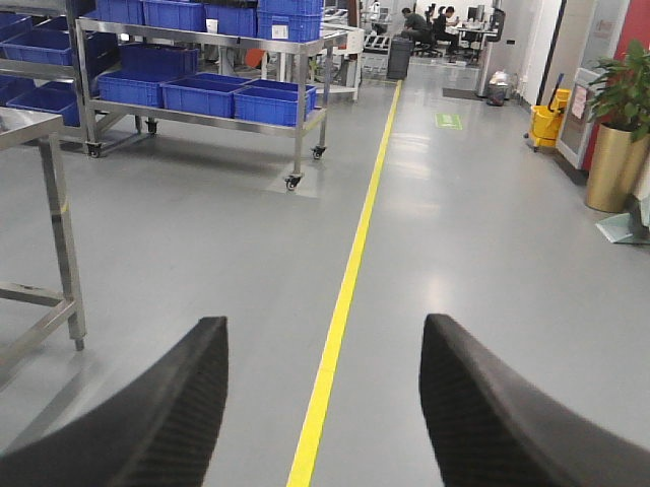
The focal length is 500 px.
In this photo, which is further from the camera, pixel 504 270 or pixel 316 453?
pixel 504 270

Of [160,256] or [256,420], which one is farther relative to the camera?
[160,256]

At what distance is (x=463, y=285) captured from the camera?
217.0cm

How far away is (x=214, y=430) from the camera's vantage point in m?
0.111

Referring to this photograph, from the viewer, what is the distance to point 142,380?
90 millimetres

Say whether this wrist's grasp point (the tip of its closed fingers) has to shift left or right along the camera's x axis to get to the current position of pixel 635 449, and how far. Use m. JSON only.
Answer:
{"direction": "right", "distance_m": 0.042}

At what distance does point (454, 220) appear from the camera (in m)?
2.817

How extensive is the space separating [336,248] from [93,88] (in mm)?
2169

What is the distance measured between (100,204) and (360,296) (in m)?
1.621

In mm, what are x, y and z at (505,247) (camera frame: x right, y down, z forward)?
(911, 100, 2545)

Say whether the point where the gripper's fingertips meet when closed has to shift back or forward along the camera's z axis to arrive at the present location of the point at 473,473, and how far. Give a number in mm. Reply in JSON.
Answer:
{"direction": "back", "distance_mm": 32}

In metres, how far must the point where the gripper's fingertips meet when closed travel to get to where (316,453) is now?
1.294

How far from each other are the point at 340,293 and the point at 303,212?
0.826 metres

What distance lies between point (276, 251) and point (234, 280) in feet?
1.053

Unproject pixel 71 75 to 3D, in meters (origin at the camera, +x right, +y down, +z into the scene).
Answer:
(-1.667, -1.003, 3.333)

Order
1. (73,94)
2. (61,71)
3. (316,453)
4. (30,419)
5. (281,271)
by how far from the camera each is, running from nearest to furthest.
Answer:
1. (316,453)
2. (30,419)
3. (281,271)
4. (61,71)
5. (73,94)

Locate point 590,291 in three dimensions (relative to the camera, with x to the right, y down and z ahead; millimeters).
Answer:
(1150, 279, 2191)

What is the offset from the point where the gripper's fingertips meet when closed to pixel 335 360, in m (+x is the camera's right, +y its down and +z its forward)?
(0.035, 0.404, 1.512)

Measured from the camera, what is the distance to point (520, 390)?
8.7 centimetres

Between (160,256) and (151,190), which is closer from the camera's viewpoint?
(160,256)

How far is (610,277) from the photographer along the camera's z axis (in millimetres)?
2323

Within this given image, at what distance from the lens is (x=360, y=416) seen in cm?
141.4

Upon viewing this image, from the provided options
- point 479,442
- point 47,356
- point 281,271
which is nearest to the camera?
point 479,442

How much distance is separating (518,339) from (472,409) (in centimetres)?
190.3

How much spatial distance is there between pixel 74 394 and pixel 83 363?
0.114 meters

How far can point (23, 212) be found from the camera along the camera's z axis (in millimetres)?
2627

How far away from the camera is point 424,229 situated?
267.0 cm
